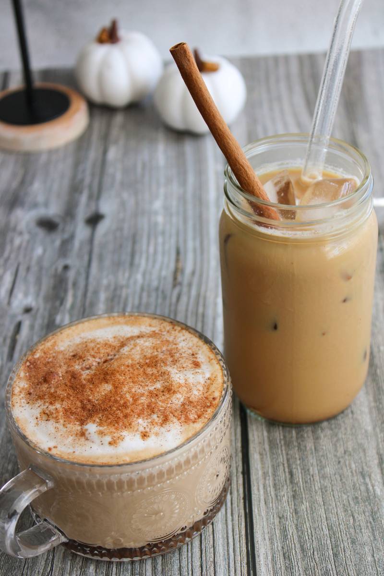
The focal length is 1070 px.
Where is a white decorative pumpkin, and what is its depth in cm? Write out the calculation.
Pixel: (184, 103)
Edges: (156, 107), (243, 80)
Span in the image = sqrt((243 - 156)**2 + (107 - 80)**2) = 91 px
Physical span ~ 6.5 cm
Distance from the camera = focal length * physical span / span in the image = 1070 * 6.5 / 91 = 76.4 cm
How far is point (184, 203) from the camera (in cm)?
72.4
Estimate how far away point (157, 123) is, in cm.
81.6
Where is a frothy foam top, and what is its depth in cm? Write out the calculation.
Pixel: (117, 389)
Edges: (11, 405), (222, 374)
Span in the image = sqrt((222 - 11)**2 + (405 - 374)**2) = 213 px
Physical span ~ 9.5 cm
Distance from the camera = focal length * physical span / span in the image = 1070 * 9.5 / 213 = 47.7 cm
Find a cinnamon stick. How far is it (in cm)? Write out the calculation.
Pixel: (221, 128)
Edges: (174, 45), (269, 218)
Span in the image = sqrt((269 - 174)**2 + (218 - 45)**2) = 197 px
Physical span ~ 8.8 cm
Distance from the camera = focal length * physical span / span in the image = 1070 * 8.8 / 197 = 47.8 cm
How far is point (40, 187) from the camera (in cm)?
75.0
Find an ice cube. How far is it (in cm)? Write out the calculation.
Pixel: (325, 196)
Edges: (296, 216), (352, 178)
Span in the image = sqrt((352 - 296)**2 + (216 - 178)**2) = 68 px
Physical span ~ 3.2 cm
Distance from the camera = focal length * physical span / span in the image = 1070 * 3.2 / 68 = 50.4 cm
